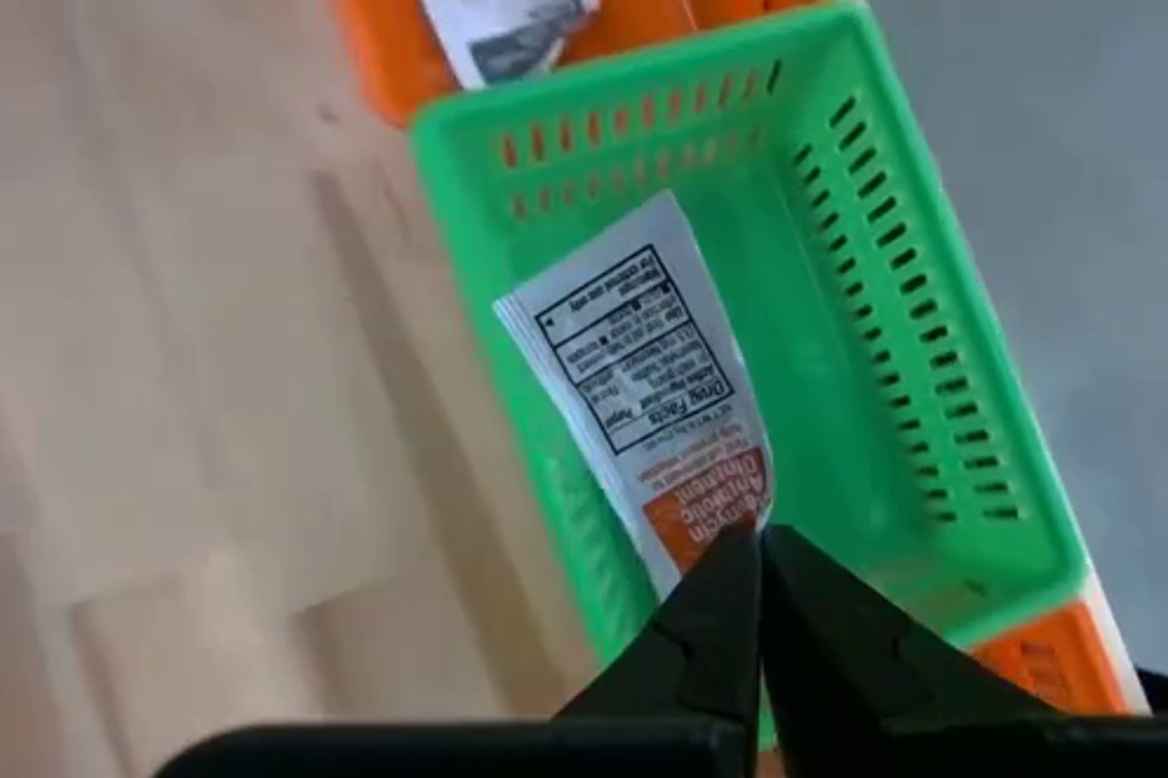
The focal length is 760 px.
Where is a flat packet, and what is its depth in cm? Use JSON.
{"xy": [642, 386], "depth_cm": 10.8}
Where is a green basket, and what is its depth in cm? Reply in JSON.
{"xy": [927, 353], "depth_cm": 20.0}
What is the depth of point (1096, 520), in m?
1.203
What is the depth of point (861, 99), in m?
0.190
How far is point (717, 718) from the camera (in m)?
0.058
